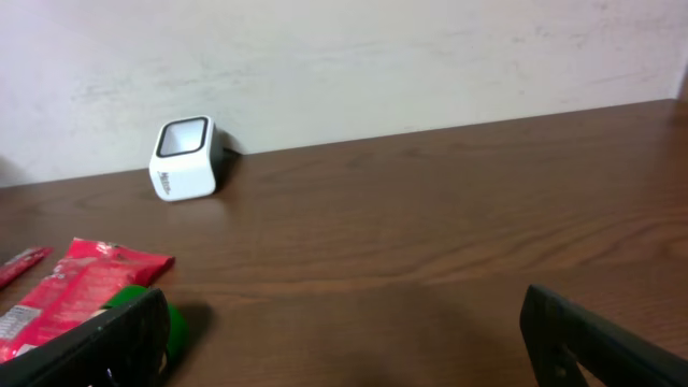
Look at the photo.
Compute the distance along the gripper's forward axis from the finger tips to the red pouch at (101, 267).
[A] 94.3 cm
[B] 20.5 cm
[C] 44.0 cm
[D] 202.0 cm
[B]
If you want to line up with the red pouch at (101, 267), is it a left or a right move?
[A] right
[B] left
[B]
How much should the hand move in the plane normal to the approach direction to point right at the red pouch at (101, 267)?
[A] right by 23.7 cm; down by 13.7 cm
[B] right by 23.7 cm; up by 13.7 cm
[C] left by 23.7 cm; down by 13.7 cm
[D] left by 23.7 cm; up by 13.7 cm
[C]
